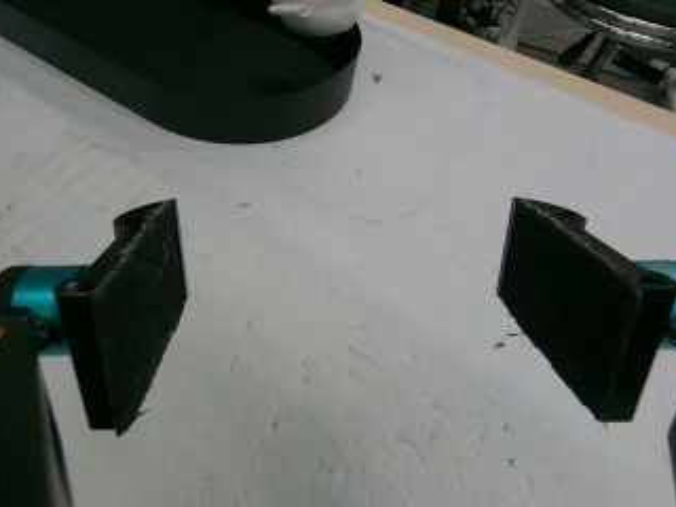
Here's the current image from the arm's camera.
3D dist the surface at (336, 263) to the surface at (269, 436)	83 mm
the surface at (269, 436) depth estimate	161 mm
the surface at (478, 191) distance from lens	258 mm
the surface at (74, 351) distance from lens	70 mm
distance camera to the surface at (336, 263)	212 mm
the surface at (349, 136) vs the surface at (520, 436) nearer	the surface at (520, 436)
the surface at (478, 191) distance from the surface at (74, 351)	227 mm
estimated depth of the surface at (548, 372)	194 mm
